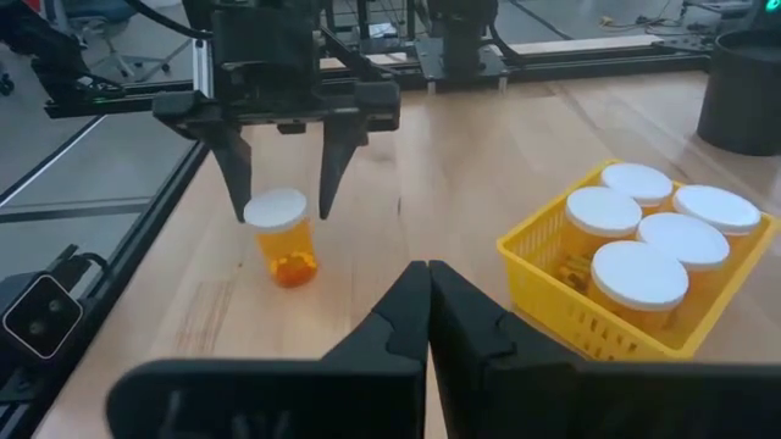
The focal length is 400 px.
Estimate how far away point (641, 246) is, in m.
0.230
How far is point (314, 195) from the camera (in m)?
0.413
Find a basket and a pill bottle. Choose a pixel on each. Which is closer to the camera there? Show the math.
Basket: at (608, 340), depth ≈ 22.5 cm
Pill bottle: at (275, 209), depth ≈ 28.7 cm
Compare the depths: 22.5 < 28.7
Closer to the camera: basket
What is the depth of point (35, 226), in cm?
177.0
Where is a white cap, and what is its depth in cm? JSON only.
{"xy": [641, 278], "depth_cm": 21.3}
